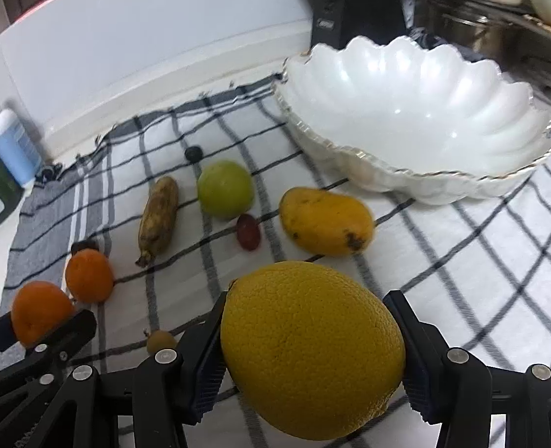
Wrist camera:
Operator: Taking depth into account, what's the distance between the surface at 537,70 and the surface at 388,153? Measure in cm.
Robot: 34.9 cm
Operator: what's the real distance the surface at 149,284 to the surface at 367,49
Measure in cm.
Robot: 36.7 cm
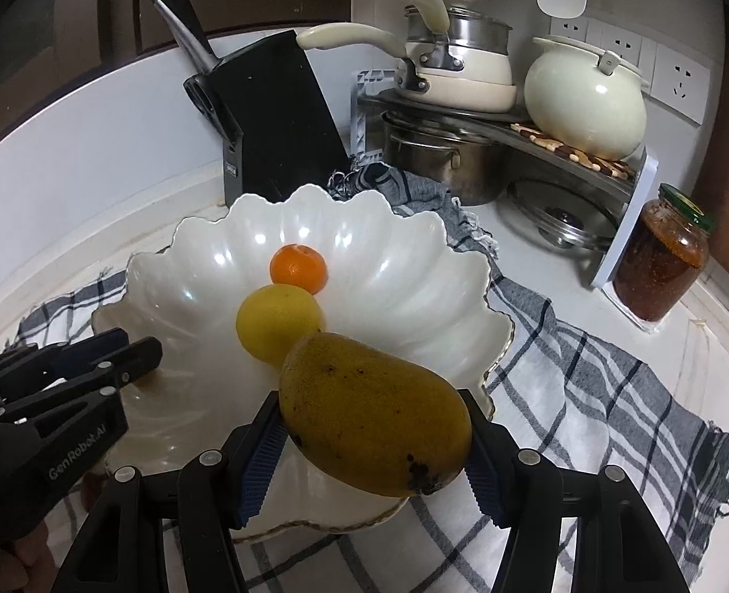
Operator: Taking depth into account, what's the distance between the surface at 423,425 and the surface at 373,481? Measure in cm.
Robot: 2.2 cm
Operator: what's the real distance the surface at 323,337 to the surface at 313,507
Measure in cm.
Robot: 8.1 cm
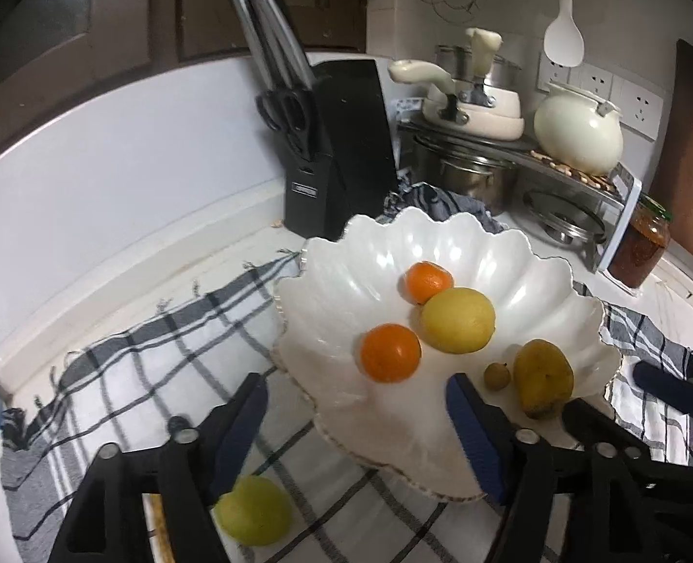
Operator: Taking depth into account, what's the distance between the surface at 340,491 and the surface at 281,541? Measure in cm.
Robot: 5.6 cm
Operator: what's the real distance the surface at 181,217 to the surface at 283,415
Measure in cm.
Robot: 27.8 cm
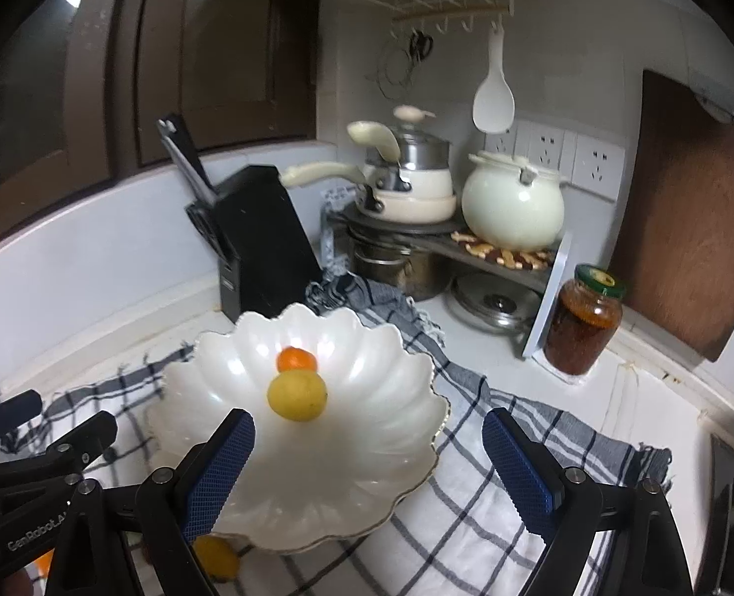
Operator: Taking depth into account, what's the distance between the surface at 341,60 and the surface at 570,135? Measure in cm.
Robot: 43.1 cm
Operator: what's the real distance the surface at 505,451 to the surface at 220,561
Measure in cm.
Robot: 22.3 cm
